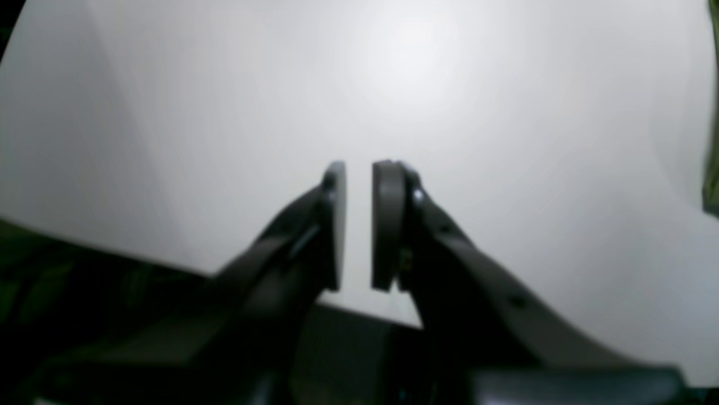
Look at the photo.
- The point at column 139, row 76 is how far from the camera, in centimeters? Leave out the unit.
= 19.2
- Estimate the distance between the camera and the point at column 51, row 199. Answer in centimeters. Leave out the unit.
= 19.1
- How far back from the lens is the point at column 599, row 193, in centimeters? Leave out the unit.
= 19.5
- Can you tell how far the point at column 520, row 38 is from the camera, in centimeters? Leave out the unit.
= 19.4
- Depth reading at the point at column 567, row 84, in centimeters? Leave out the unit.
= 19.5
